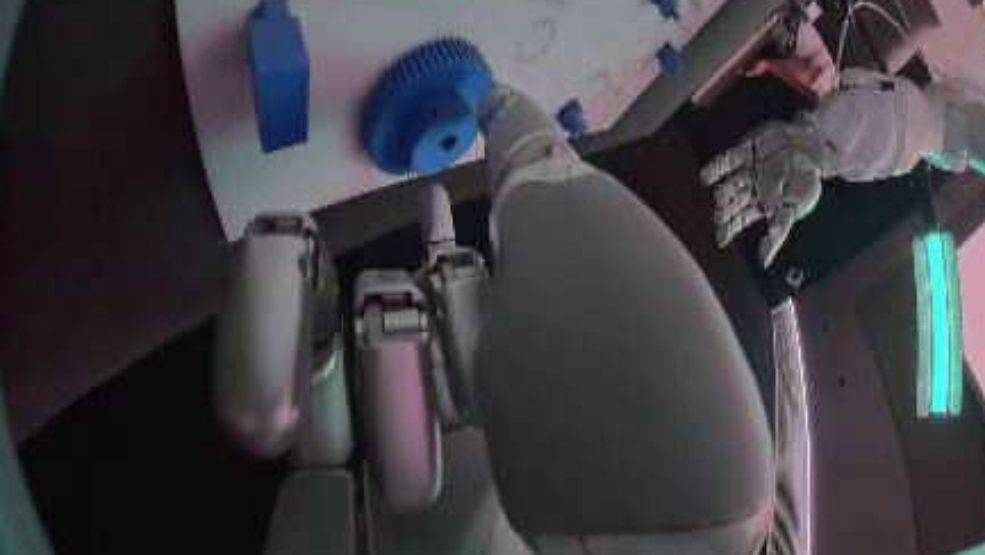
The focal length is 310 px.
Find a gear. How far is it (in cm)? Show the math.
Location: (426, 105)
Edge pixels: (374, 162), (481, 54)
Span in the image = √((481 - 374)² + (162 - 54)²) = 152 px
True span ≈ 5.8 cm
Depth = focal length × true span / span in the image = 310 × 5.8 / 152 = 11.8 cm
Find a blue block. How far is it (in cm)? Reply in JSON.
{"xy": [271, 69], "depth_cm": 5.0}
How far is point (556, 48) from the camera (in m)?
0.165
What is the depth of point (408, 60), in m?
0.104
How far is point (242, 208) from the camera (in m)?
0.100
